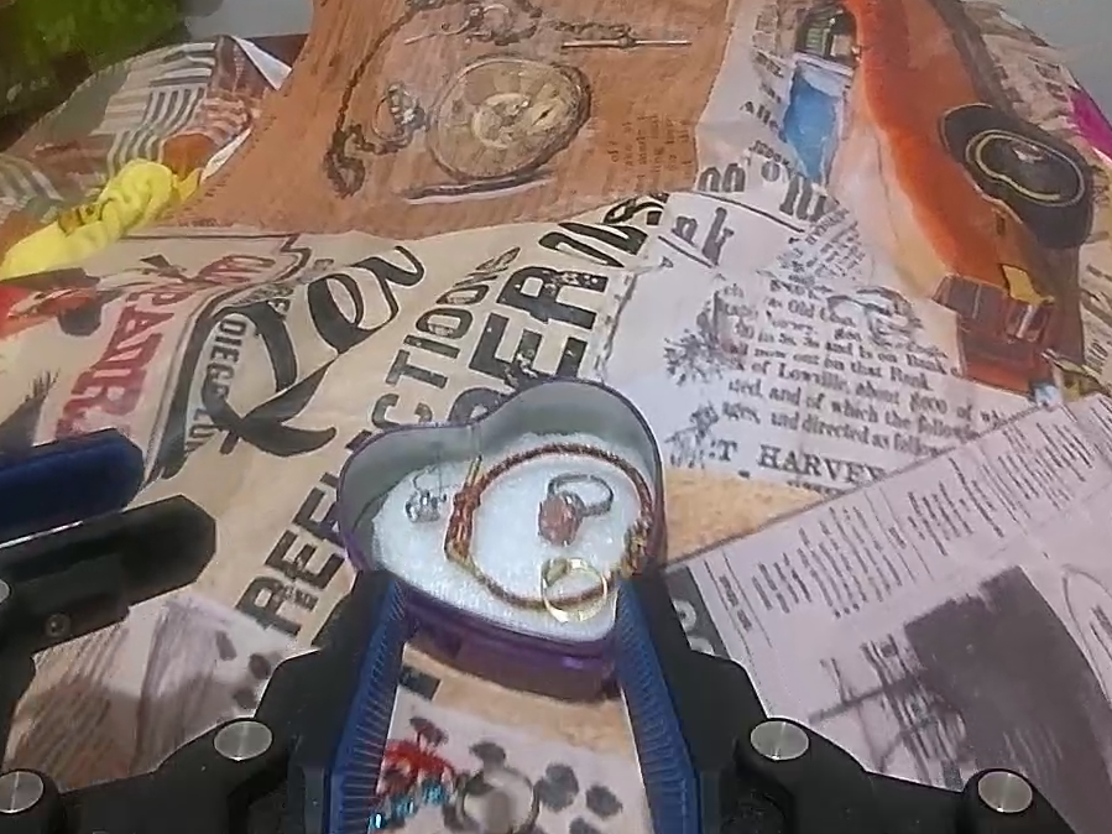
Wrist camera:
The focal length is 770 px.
Q1. What distance separates the purple heart-shaped tin located at (510, 644) from the camera? I need it in m. Leave out the unit.
A1. 0.197

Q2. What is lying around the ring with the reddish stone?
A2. A thin braided bracelet is lying around the ring with the reddish stone.

Q3. Would the purple heart-shaped tin located at (510, 644) make it through a 0.2 metres-wide passage? Answer yes or no.
A3. yes

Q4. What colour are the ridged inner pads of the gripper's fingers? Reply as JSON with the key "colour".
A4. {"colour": "blue"}

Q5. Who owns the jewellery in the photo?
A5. I can't tell who owns the jewellery from the photo.

